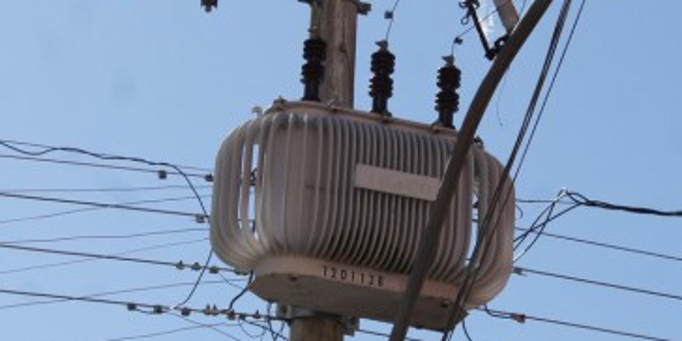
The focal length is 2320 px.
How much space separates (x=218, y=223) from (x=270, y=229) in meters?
0.30

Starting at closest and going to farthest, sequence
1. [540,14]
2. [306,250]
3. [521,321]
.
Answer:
[540,14]
[306,250]
[521,321]

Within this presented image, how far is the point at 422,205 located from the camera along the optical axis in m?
10.00

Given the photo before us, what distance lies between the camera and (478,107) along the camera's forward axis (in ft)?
25.0

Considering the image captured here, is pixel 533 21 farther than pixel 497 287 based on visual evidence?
No

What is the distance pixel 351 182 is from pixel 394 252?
1.14 feet

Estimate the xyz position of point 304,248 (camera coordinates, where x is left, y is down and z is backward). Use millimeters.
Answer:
(154, 327, -9761)

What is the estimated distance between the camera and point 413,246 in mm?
9921

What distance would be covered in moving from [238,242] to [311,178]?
424mm

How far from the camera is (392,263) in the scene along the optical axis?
9.89m

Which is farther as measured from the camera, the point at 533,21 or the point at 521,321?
the point at 521,321

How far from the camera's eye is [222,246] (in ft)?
32.8

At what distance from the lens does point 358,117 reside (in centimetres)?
1016

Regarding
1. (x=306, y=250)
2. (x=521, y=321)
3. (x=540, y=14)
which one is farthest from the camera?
(x=521, y=321)

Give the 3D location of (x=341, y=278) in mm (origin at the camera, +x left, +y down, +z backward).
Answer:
(-4, 453, -9744)

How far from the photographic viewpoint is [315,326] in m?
10.1

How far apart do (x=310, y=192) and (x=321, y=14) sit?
115cm

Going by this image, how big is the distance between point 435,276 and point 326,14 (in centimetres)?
142

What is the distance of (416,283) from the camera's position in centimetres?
789

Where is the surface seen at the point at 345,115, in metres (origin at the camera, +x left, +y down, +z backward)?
(-0.02, -0.24, -10.13)

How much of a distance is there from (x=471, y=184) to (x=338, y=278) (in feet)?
2.79

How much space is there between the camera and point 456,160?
300 inches
